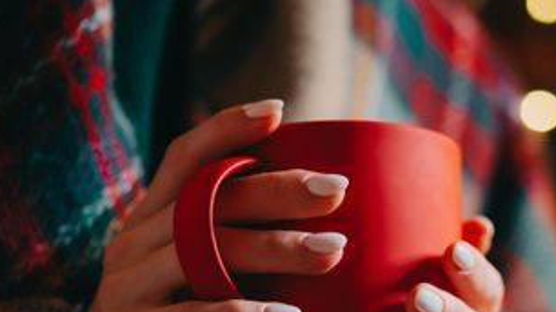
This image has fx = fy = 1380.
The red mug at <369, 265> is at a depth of 52.4 cm.
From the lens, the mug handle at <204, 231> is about 50.2 cm away.
